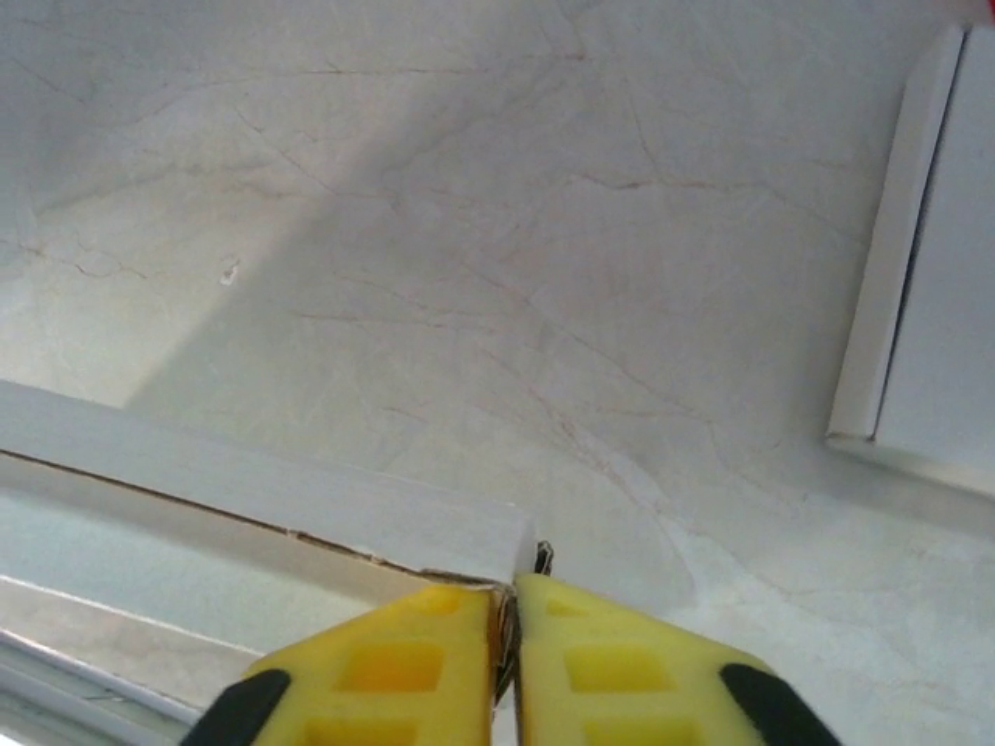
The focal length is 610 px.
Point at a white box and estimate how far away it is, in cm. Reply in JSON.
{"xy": [935, 358], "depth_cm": 17.3}
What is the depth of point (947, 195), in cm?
17.7
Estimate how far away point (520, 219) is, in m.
0.227
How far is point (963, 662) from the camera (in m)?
0.194
